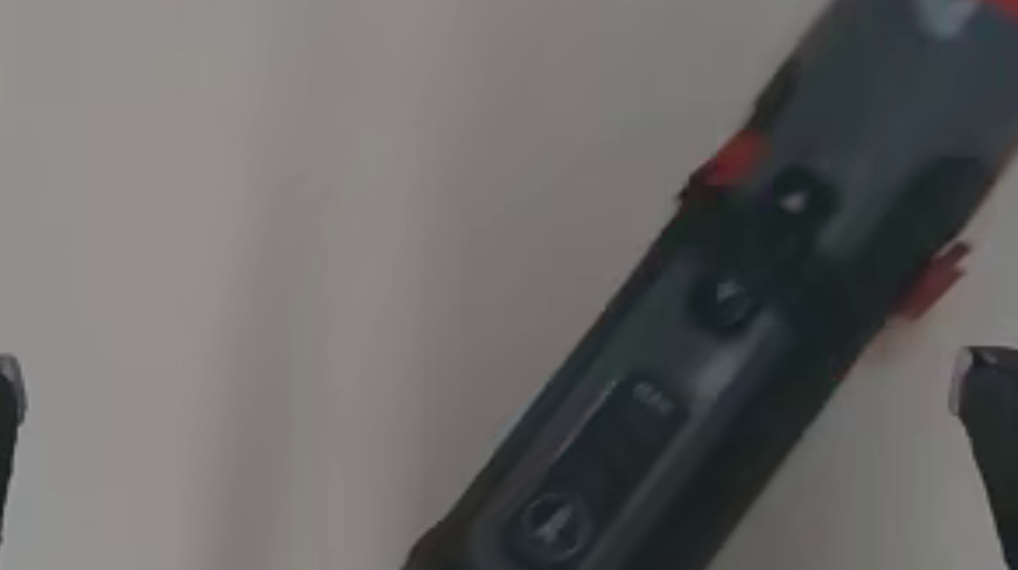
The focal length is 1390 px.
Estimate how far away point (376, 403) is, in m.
0.21
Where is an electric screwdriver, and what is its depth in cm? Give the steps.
Pixel: (967, 15)
Opposite edges: (739, 133), (926, 274)
Span in pixels = sqrt((926 - 739)^2 + (274 - 133)^2) = 234 px
Physical span: about 3.0 cm
Distance = focal length * physical span / span in pixels = 1390 * 3.0 / 234 = 17.8 cm
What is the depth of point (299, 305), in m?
0.22
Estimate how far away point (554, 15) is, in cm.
22.9
